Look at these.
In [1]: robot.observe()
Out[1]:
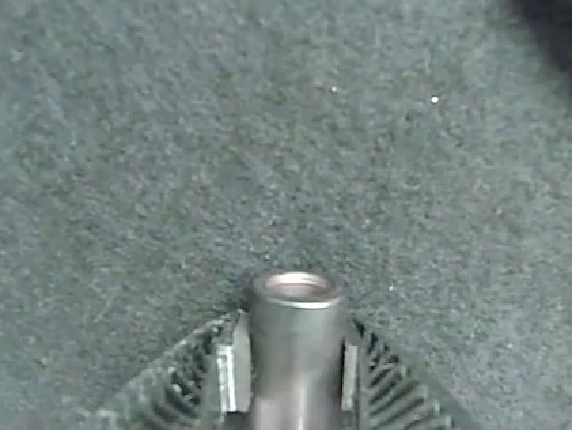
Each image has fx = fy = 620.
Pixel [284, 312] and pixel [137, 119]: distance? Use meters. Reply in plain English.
The straight-line distance between pixel [284, 312] and pixel [137, 119] is 0.053 m.
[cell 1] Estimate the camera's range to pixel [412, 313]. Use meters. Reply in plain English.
In camera coordinates, pixel [412, 313] has a depth of 0.132 m.
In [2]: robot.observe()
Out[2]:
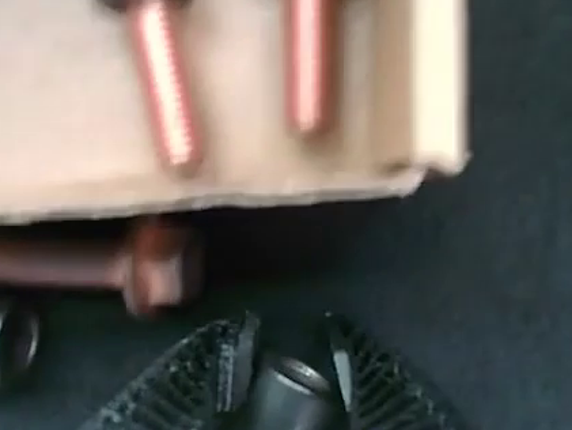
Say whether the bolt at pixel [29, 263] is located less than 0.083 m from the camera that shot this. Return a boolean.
false
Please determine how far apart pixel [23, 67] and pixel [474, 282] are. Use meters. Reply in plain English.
Pixel [23, 67] and pixel [474, 282] are 0.100 m apart.
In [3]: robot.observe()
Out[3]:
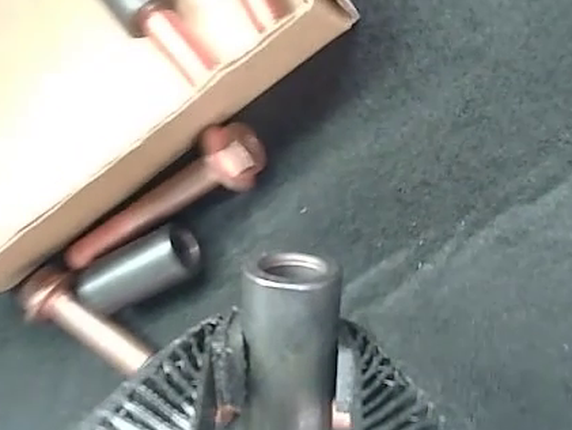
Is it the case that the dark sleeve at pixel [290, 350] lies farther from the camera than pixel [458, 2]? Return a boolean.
false
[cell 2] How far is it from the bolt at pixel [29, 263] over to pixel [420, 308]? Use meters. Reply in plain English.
The real-world distance between the bolt at pixel [29, 263] and pixel [420, 308] is approximately 0.075 m.
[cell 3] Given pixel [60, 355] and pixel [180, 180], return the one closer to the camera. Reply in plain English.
Depth-wise, of pixel [60, 355] and pixel [180, 180], the nearer is pixel [180, 180].
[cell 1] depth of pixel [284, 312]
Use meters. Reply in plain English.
The distance from the camera to pixel [284, 312] is 0.109 m.
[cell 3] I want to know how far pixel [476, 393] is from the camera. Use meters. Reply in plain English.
Relative to the camera, pixel [476, 393] sits at a depth of 0.171 m.
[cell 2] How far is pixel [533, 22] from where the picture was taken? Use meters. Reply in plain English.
The camera is separated from pixel [533, 22] by 0.116 m.
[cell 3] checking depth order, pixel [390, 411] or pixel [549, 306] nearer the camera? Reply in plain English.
In the comparison between pixel [390, 411] and pixel [549, 306], the closer to the camera is pixel [390, 411].
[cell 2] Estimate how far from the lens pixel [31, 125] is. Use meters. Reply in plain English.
Pixel [31, 125] sits 0.128 m from the camera.
